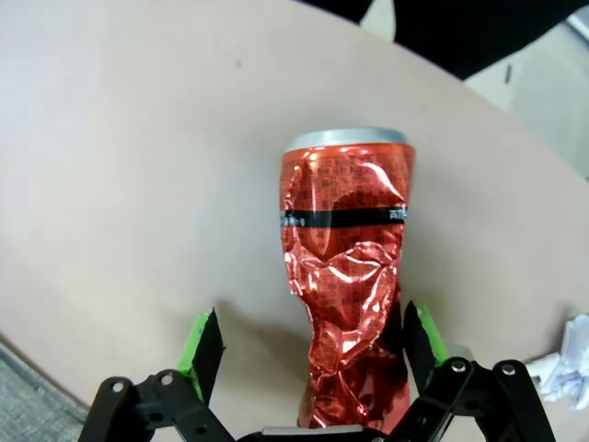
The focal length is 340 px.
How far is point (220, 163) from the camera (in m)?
0.16
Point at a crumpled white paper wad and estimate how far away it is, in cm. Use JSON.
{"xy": [566, 362], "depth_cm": 13.2}
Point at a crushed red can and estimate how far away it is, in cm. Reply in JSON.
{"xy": [345, 277], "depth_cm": 11.0}
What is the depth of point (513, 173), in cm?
14.5
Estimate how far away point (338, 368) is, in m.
0.11
